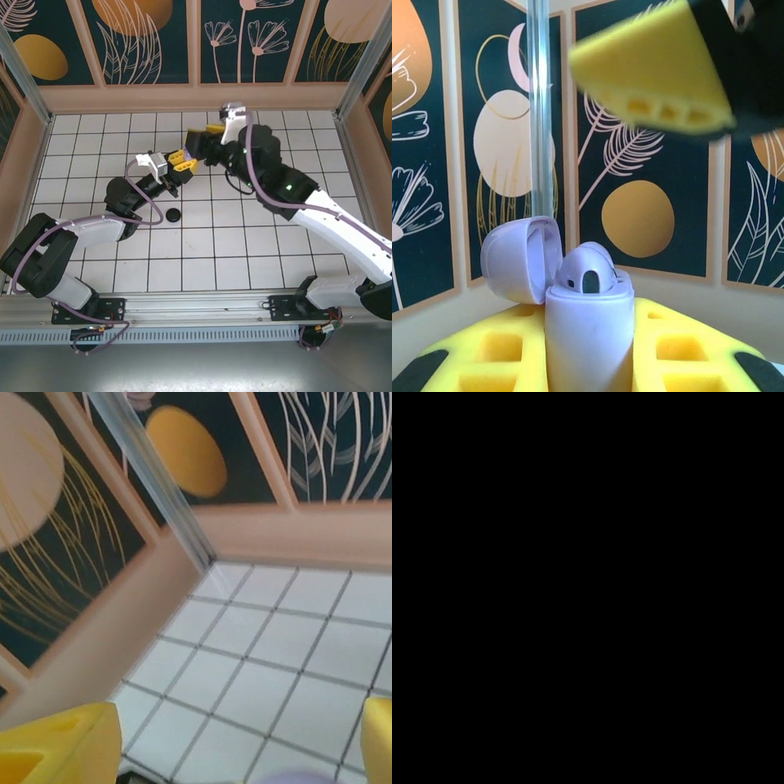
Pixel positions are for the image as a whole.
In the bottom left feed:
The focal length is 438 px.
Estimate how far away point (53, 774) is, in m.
0.063
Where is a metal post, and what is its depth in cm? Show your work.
Position in the image: (114, 414)
Endpoints: (112, 435), (139, 419)
Size in pixels = √((139 − 112)² + (435 − 419)²) = 31 px
Real size ≈ 5.7 cm
Depth = focal length × real size ÷ size in pixels = 438 × 5.7 ÷ 31 = 80.5 cm
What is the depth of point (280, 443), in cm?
65.2
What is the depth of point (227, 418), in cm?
67.2
